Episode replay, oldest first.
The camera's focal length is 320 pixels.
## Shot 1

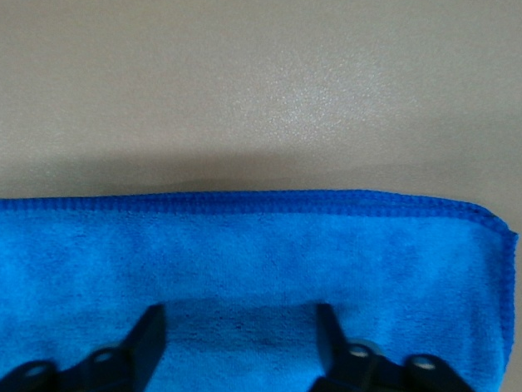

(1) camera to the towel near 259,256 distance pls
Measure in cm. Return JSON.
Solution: {"estimate_cm": 14.3}
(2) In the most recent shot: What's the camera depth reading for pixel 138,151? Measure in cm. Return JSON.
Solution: {"estimate_cm": 14.1}
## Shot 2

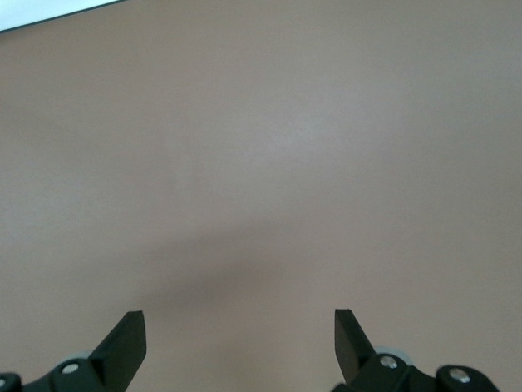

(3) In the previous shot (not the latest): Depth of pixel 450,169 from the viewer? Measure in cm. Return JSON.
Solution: {"estimate_cm": 14.3}
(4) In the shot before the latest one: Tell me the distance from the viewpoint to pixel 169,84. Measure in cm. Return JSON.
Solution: {"estimate_cm": 13.7}
